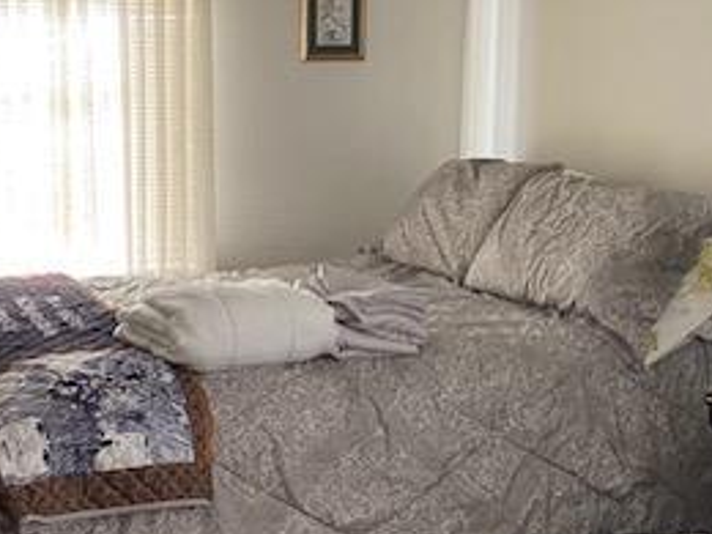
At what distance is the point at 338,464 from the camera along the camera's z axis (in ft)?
9.46

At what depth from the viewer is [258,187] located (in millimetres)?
4695

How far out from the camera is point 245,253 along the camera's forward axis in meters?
4.70

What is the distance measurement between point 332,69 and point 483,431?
209cm

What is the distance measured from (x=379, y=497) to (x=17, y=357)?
35.2 inches

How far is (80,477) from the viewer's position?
257 centimetres

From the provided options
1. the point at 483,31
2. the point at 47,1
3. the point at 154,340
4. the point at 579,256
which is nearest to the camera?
the point at 154,340

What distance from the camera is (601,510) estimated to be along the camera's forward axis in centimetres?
316

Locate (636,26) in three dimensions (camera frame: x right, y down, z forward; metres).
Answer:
(0.90, -0.78, 4.14)

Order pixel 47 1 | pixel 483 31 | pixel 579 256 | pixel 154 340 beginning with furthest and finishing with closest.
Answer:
pixel 483 31 → pixel 47 1 → pixel 579 256 → pixel 154 340

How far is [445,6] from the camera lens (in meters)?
4.92

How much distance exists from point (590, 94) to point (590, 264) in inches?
42.5

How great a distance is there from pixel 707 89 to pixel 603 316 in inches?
36.4

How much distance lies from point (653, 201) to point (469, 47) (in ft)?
5.29

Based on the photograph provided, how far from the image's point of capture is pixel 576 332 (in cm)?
334

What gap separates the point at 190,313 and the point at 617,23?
2059mm

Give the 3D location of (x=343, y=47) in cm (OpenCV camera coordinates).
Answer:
(-5, -82, 475)

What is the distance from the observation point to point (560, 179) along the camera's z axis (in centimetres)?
392

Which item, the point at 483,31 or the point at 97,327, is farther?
the point at 483,31

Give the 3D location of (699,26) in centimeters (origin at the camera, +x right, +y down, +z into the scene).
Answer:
(103, -73, 388)

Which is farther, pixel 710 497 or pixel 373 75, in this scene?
pixel 373 75

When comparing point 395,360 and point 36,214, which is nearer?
point 395,360

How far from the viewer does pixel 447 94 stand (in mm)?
4977
